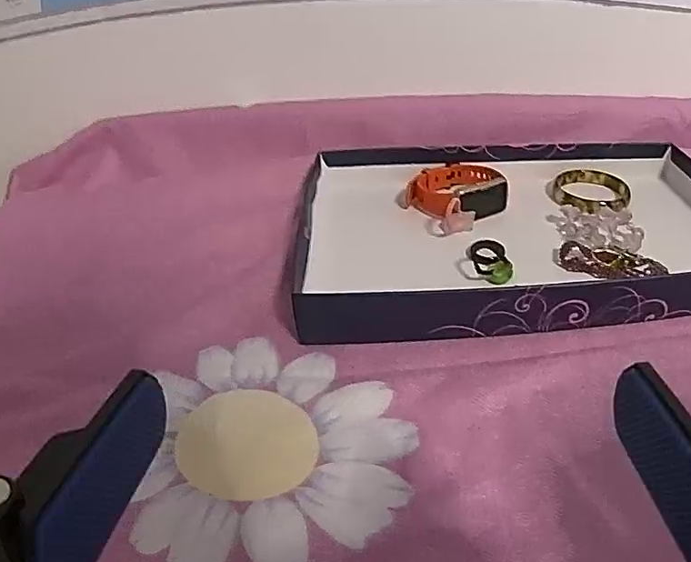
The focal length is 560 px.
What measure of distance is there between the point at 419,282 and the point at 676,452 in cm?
24.6

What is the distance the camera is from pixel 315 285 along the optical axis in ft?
1.070

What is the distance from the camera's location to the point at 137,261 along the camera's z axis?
0.361m

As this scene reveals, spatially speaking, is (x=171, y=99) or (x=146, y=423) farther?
(x=171, y=99)

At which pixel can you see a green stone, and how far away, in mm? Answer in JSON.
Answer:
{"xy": [499, 272], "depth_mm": 317}

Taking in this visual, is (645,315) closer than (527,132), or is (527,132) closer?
(645,315)

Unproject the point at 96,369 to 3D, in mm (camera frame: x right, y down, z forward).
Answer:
(-131, 49, 273)

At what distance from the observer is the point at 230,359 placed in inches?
10.99

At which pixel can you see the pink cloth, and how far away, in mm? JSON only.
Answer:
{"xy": [475, 536], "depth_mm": 188}

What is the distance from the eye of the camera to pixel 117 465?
0.306 feet

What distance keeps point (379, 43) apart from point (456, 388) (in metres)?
0.340

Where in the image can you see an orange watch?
[457, 188]

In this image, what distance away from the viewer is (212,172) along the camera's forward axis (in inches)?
18.88

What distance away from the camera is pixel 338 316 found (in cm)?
27.5

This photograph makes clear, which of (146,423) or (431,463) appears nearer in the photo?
(146,423)

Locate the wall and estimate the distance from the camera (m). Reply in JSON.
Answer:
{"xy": [233, 58], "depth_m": 0.480}

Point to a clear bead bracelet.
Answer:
(595, 227)

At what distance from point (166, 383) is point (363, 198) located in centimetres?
21.2

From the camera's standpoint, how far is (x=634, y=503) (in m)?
0.188

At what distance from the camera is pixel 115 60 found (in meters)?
0.481

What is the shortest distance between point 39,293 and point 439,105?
0.365 m

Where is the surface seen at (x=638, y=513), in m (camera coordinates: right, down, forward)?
(0.111, 0.094, 0.184)
